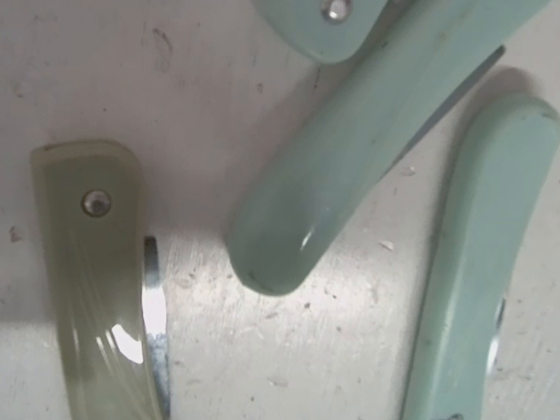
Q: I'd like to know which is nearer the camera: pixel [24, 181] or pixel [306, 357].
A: Pixel [24, 181] and pixel [306, 357] differ in depth, and the closer of them is pixel [24, 181].
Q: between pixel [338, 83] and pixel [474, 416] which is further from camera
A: Of pixel [338, 83] and pixel [474, 416], the more remote from the camera is pixel [474, 416].
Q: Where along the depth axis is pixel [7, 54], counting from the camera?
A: In this image, the depth of pixel [7, 54] is roughly 8.8 centimeters.
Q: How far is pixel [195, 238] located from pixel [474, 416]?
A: The estimated distance from pixel [474, 416] to pixel [195, 238] is 9.6 centimeters.
